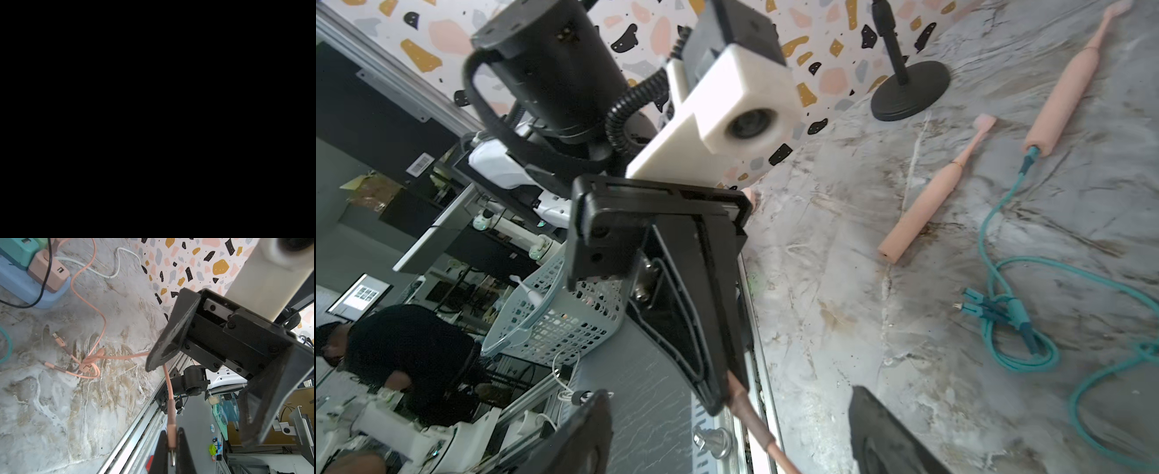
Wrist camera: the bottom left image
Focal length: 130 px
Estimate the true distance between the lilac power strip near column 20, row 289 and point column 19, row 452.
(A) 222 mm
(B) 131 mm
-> A
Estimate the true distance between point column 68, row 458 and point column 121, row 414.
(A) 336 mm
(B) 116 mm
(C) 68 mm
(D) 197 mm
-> B
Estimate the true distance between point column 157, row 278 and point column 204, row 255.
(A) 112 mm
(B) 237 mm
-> B
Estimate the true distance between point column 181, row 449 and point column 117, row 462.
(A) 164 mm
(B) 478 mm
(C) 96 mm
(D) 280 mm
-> D
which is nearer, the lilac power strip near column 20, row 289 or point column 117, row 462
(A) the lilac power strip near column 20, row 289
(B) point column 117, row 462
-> A
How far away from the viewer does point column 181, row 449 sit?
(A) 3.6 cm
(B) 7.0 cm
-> B
